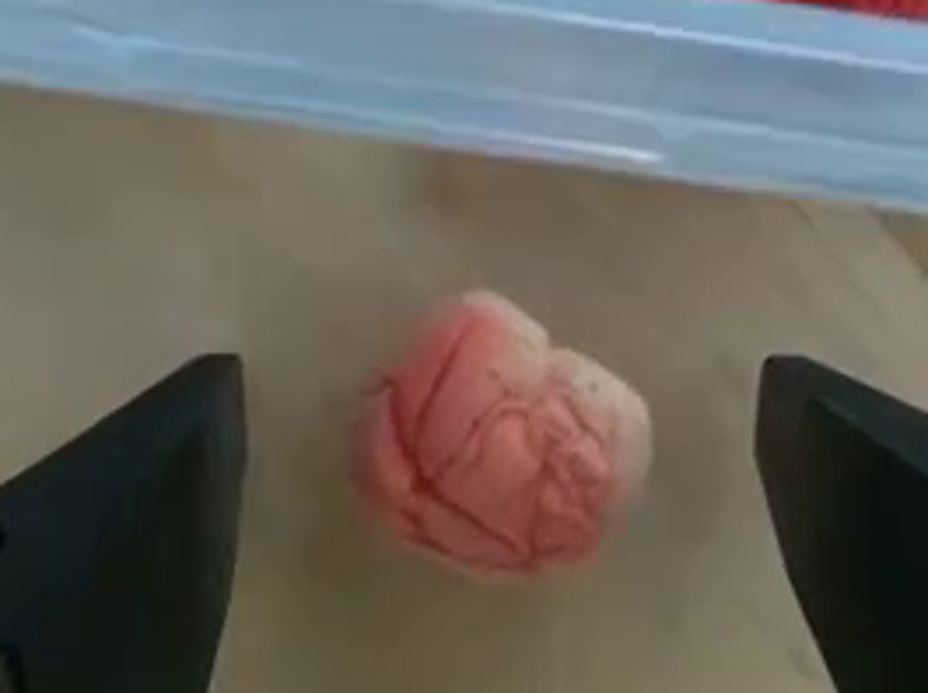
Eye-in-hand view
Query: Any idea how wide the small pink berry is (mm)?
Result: approx. 22 mm
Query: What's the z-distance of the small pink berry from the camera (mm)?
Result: approx. 92 mm
